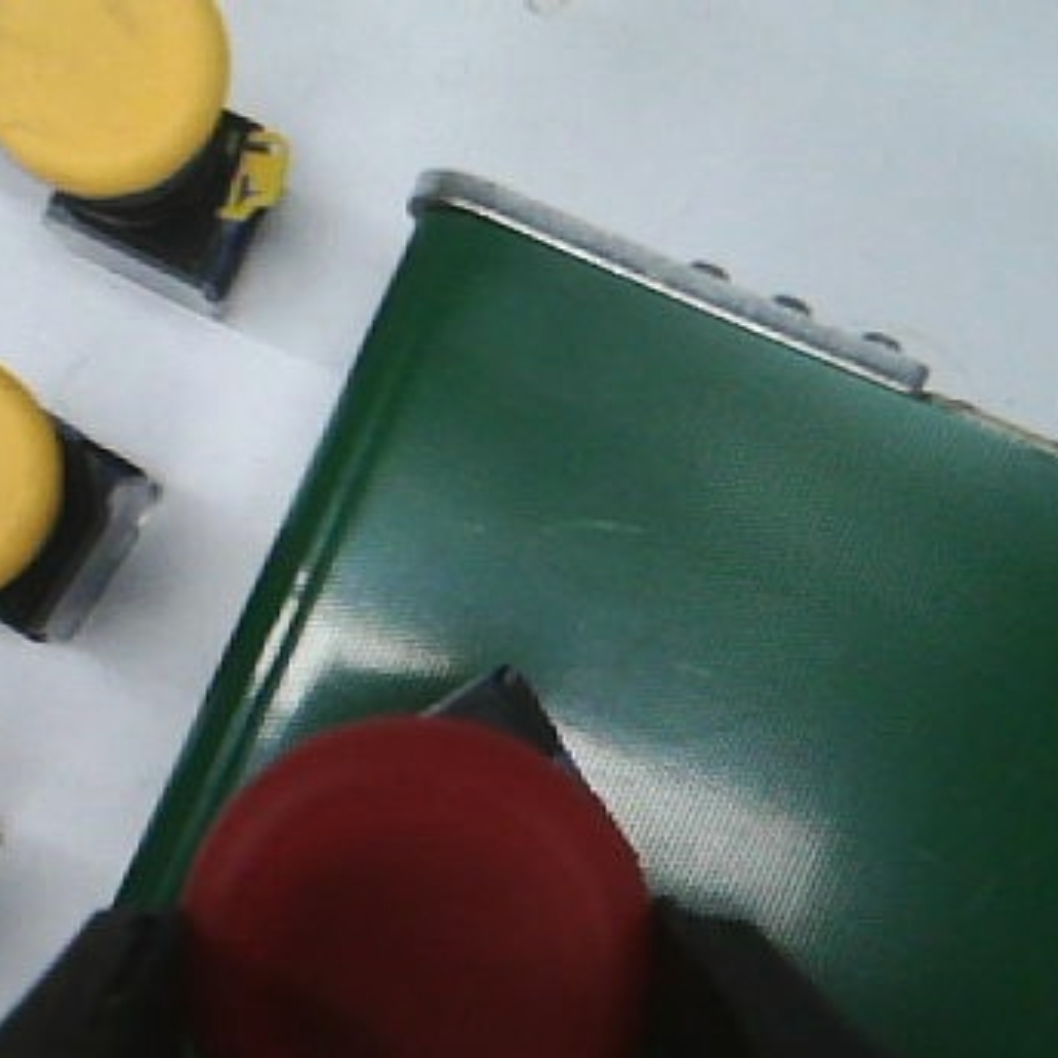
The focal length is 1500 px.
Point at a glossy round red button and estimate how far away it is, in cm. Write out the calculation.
Location: (419, 905)
Edge pixels: (192, 961), (647, 961)
Apparent span = 647 - 192 = 455 px
Physical span: about 3.7 cm
Distance from the camera = focal length * physical span / apparent span = 1500 * 3.7 / 455 = 12.2 cm
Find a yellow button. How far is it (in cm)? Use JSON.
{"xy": [96, 93], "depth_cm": 22.3}
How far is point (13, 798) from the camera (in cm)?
29.1
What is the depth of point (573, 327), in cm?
22.4
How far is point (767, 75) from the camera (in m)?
0.295
